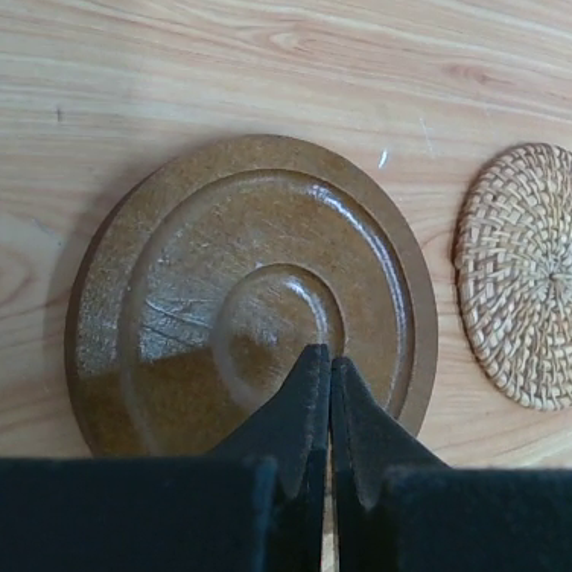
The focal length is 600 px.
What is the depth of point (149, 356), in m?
0.140
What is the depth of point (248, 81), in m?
0.167
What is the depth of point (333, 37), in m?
0.185
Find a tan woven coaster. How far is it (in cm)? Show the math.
Position in the image: (537, 251)
Opposite edges: (525, 145), (556, 408)
Size in the image = sqrt((556 - 525)^2 + (408 - 145)^2) = 265 px
True size ≈ 10.4 cm
Depth = focal length * true size / size in the image = 600 * 10.4 / 265 = 23.5 cm
